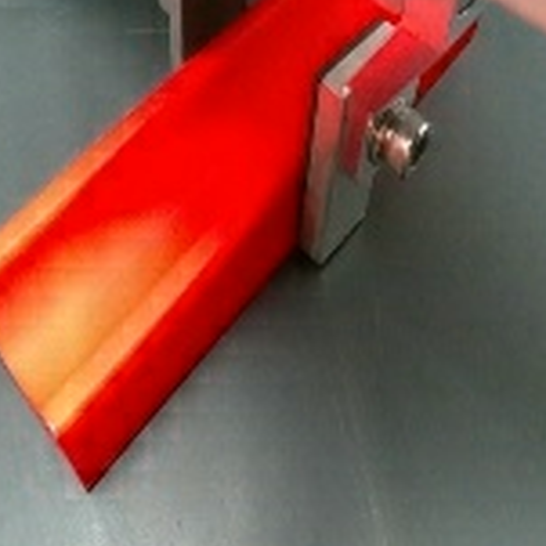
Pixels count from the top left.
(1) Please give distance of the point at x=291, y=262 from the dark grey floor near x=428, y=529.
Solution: 55 millimeters
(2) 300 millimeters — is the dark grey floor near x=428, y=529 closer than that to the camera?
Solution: yes
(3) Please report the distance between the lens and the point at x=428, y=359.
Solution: 132 millimeters
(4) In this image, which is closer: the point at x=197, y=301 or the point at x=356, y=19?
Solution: the point at x=197, y=301
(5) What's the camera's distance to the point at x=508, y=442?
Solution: 124 millimeters
